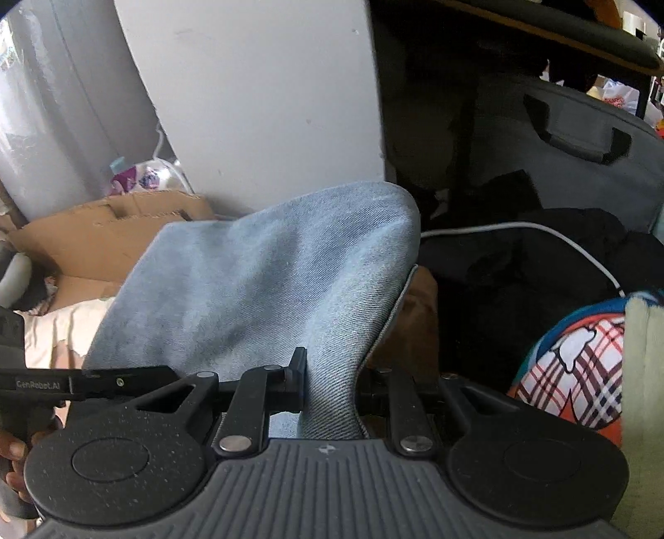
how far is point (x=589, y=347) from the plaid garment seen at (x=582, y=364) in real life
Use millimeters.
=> 8
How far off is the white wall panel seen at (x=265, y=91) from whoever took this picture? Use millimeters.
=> 226
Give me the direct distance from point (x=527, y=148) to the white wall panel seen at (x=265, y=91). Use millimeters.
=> 352
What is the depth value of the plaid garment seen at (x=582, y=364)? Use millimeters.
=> 97
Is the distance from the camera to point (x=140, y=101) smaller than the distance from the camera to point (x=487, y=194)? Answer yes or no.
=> no
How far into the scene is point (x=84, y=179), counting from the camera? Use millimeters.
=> 418
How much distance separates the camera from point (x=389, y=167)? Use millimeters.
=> 286
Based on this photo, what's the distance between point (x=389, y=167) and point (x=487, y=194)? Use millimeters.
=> 200
